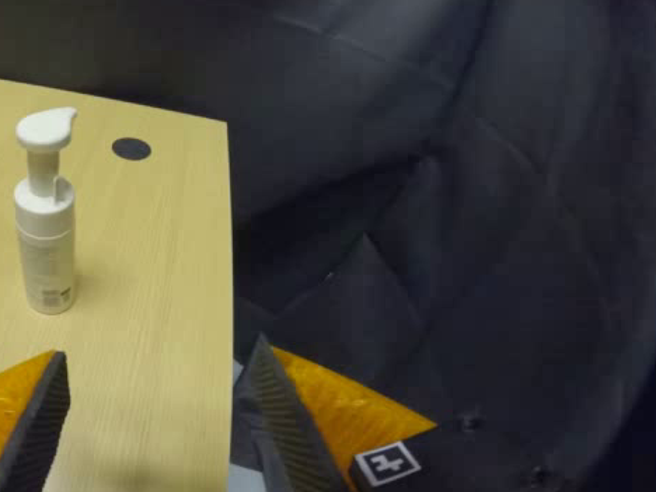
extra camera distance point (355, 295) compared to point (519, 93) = 368 millimeters.
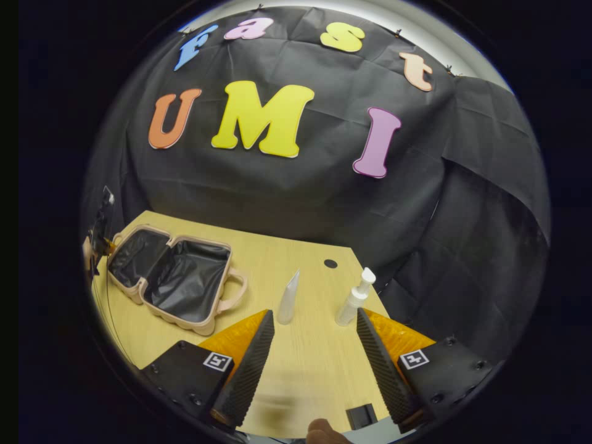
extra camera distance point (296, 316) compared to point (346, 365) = 144 millimeters.
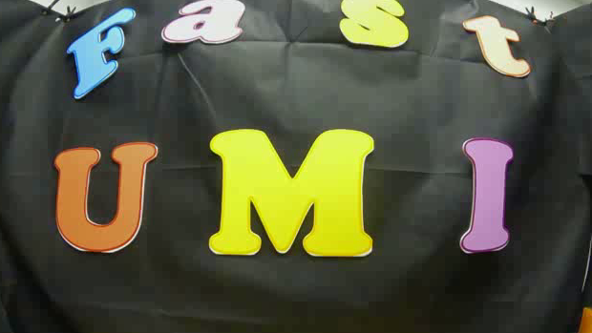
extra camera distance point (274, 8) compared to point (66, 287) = 177 millimeters.
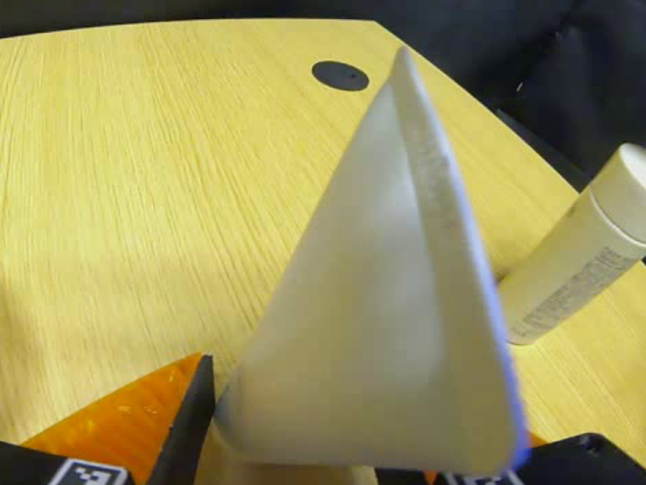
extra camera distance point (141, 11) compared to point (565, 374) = 120 millimeters.
